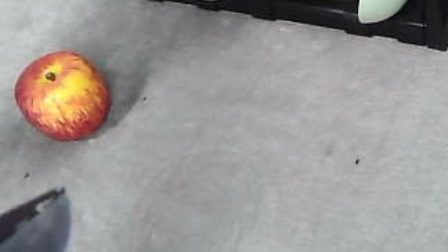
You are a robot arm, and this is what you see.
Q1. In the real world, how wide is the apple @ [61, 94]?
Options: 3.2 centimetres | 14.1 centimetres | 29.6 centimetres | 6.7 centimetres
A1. 6.7 centimetres

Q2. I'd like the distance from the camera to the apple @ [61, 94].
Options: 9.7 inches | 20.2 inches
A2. 20.2 inches

